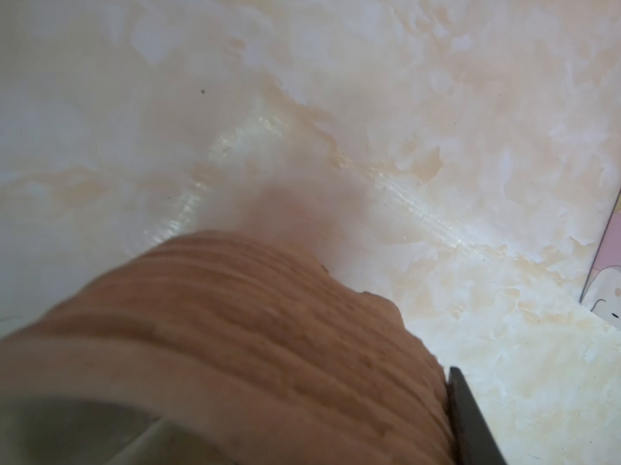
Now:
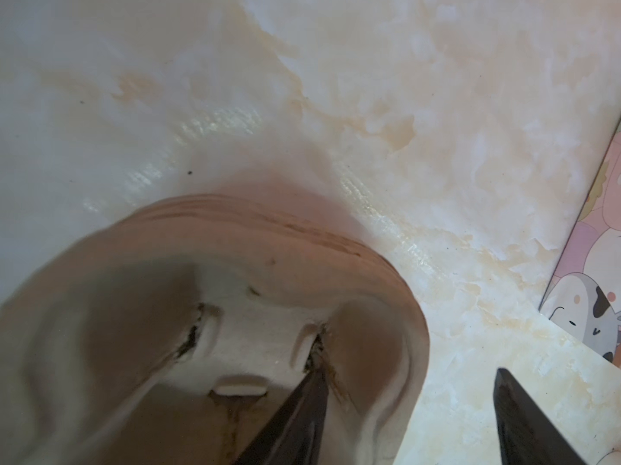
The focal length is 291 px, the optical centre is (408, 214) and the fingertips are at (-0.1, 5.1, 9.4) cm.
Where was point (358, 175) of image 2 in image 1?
[393, 211]
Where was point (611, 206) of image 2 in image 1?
out of view
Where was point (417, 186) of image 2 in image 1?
[449, 210]
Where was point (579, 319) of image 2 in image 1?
out of view
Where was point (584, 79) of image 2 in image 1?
[609, 71]
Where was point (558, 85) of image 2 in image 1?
[581, 84]
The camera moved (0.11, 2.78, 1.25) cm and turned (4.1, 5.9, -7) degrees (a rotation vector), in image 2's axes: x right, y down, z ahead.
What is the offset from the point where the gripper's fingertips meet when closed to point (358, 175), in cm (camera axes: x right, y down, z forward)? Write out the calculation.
Same point in image 1: (393, 211)
Lens distortion: small
With the camera's turn undone = (393, 211) rotated by (-4.1, -5.9, 7) degrees = (362, 228)
Shift in y = 228 - 175 = 53 px
Pixels from centre = 228 - 214 = 14 px
Depth = (focal length * move down - pixels from centre * move ahead) / shift = (291 * 2.78 - 14 * 1.25) / 53 = (808.98 - 17.5) / 53 = 791.48 / 53 = 14.9 cm
Right of the camera = (x - centre x) * depth / focal length = (358 - 408) * 14.9 / 291 = -2.6 cm
Down from the camera = (y - centre y) * depth / focal length = (175 - 214) * 14.9 / 291 = -2.0 cm
From the fingertips = (right, down, depth) - fingertips = (-2.6, -2.0, 14.9) - (-0.1, 5.1, 9.4) = (-2.5, -7.1, 5.5) cm
Between the fingers? no
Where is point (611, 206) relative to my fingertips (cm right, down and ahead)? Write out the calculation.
Same point in image 1: out of view, so can't triangulate
Depth: about 20.2 cm
Right of the camera = (x - centre x) * depth / focal length = (611 - 408) * 20.2 / 291 = 14.1 cm
Down from the camera = (y - centre y) * depth / focal length = (206 - 214) * 20.2 / 291 = -0.6 cm
From the fingertips = (right, down, depth) - fingertips = (14.1, -0.6, 20.2) - (-0.1, 5.1, 9.4) = (14.2, -5.7, 10.8) cm
Between the fingers? no
